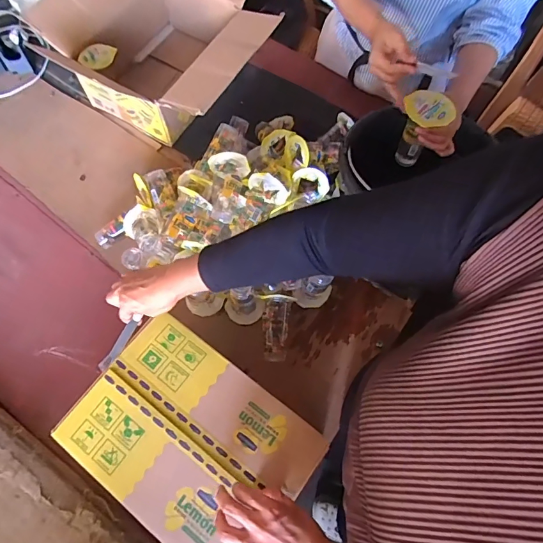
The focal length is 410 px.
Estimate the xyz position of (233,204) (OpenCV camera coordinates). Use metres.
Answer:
(-0.069, -0.122, 0.742)

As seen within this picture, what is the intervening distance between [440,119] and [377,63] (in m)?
0.132

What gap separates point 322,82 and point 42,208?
0.739m

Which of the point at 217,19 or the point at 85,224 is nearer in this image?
the point at 85,224

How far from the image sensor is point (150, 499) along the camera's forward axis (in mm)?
559

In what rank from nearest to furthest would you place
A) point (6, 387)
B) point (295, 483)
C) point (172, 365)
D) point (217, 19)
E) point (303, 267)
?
point (303, 267), point (295, 483), point (172, 365), point (6, 387), point (217, 19)

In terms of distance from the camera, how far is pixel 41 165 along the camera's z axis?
36.32 inches

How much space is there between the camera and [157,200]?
787 mm

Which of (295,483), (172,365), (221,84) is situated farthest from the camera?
(221,84)

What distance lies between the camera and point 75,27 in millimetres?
907

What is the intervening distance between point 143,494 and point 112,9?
1009 mm

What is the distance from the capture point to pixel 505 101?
1622 mm

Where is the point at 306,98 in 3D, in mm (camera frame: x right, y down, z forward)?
(88, -435, 1020)

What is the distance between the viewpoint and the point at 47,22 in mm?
854

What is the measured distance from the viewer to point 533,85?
1612mm

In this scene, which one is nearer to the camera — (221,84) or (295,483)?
(295,483)

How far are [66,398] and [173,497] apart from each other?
0.297 meters

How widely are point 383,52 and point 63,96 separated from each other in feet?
2.604

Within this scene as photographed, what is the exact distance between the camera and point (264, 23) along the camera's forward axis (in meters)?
0.903

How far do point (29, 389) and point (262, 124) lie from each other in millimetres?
694

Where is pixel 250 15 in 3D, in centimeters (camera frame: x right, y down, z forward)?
(-4.9, -58.2, 92.1)

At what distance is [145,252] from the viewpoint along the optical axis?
754 millimetres
